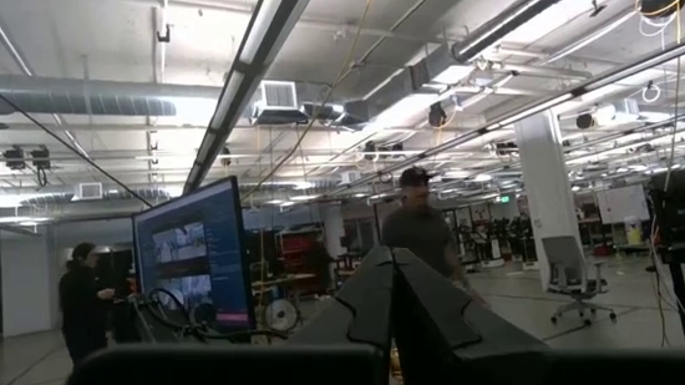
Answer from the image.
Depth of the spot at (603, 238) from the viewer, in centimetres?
529.6
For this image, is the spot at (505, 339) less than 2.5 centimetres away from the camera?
No
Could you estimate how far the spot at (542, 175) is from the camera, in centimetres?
446.4
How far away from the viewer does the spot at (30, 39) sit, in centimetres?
283.9
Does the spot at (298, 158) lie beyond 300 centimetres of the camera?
Yes
